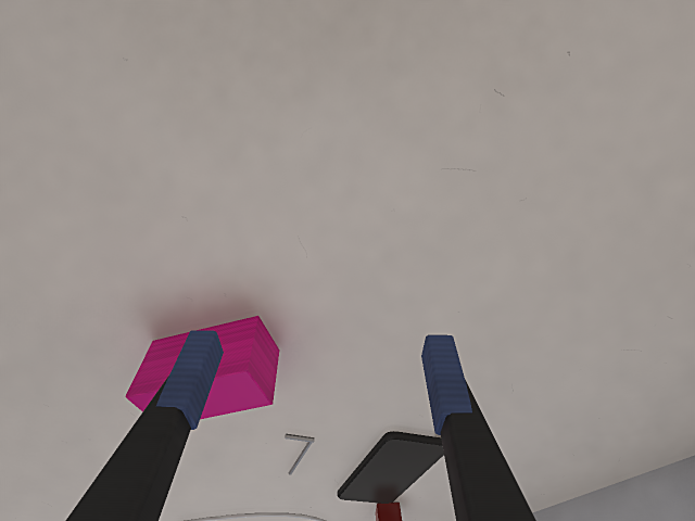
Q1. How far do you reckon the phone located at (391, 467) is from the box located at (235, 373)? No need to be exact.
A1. roughly 27 cm

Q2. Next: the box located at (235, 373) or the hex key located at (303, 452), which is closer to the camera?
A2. The box, it seems.

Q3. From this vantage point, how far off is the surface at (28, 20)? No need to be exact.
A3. 15 cm, roughly.

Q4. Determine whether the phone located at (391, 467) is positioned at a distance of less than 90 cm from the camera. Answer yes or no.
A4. yes

